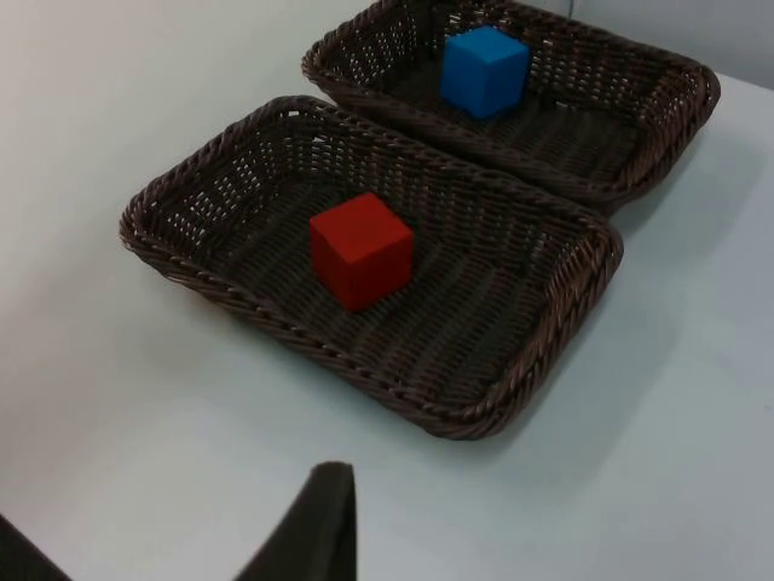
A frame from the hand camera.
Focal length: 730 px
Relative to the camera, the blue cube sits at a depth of 57.9 centimeters.
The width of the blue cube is 6.9 centimeters.
